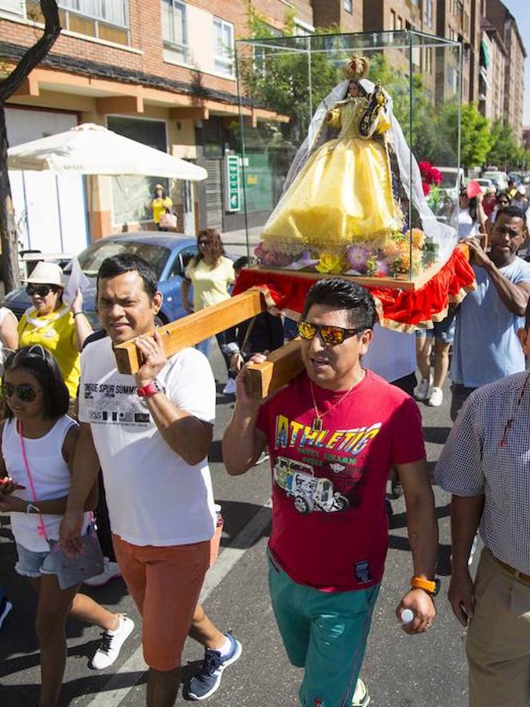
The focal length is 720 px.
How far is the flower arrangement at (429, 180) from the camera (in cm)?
484.4
